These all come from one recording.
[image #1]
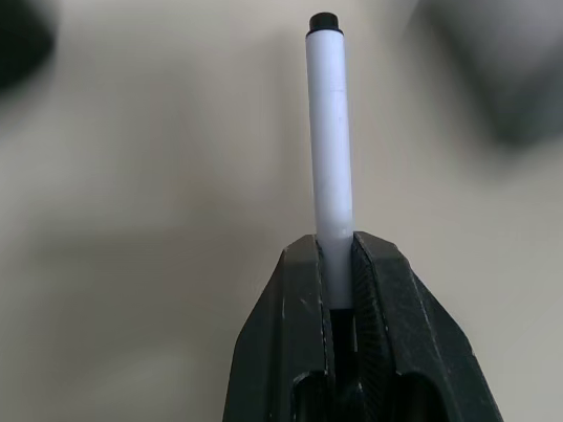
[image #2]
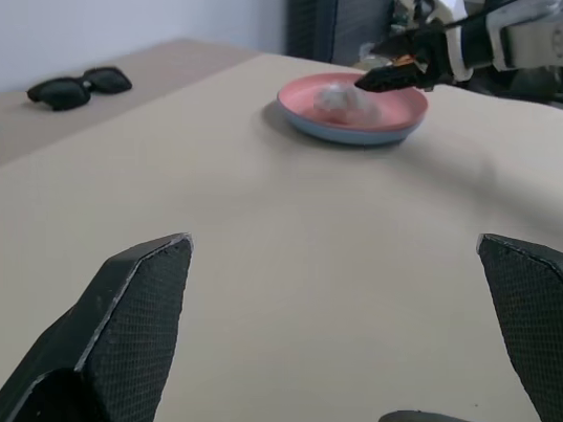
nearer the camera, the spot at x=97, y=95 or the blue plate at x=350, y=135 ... The blue plate at x=350, y=135
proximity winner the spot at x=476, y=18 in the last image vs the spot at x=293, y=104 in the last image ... The spot at x=476, y=18 in the last image
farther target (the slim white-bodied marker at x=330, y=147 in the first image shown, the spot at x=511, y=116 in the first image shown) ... The spot at x=511, y=116 in the first image shown
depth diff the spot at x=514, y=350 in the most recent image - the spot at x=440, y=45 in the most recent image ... -33 cm
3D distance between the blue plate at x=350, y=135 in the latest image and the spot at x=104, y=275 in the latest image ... 41 cm
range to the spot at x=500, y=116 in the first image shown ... 13 cm
